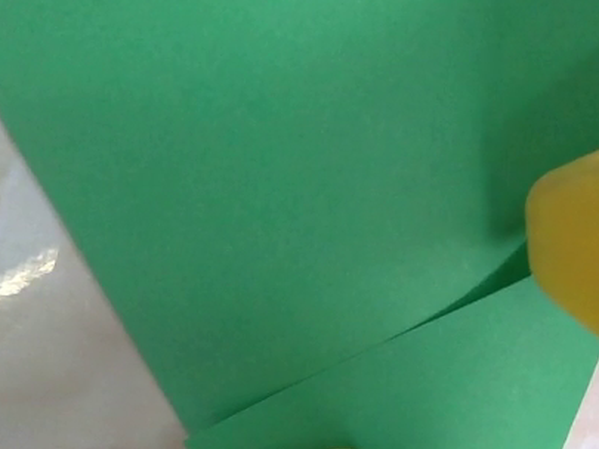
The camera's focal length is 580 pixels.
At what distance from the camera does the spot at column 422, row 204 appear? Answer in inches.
Close to 4.1 in.
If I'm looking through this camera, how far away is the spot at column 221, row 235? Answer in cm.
I'd estimate 9.7 cm.
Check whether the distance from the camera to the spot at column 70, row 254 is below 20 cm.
yes
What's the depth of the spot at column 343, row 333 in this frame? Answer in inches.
Somewhere near 4.1 in.
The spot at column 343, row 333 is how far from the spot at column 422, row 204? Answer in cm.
Approximately 2.7 cm.
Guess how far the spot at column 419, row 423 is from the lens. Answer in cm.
It's roughly 10.8 cm from the lens.
